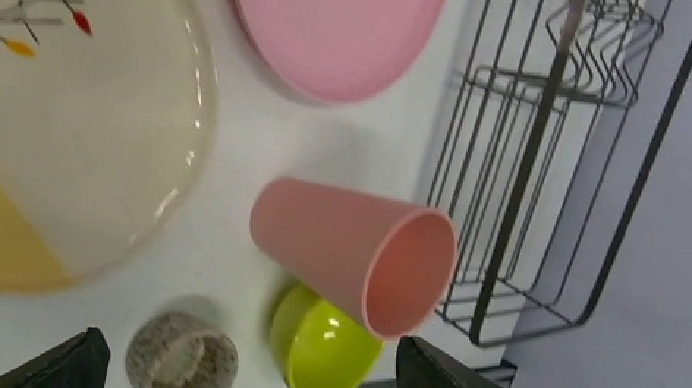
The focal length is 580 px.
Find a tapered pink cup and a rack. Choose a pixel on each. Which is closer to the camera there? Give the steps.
Tapered pink cup: at (373, 254), depth ≈ 32.3 cm
Rack: at (569, 22), depth ≈ 39.5 cm
Compare the depths: 32.3 < 39.5
Closer: tapered pink cup
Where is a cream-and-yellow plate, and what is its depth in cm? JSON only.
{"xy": [12, 73], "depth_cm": 28.1}
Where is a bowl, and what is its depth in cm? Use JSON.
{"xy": [324, 353], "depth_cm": 49.1}
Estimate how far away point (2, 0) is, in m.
0.267
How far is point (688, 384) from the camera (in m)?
0.688
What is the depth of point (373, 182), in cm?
49.1
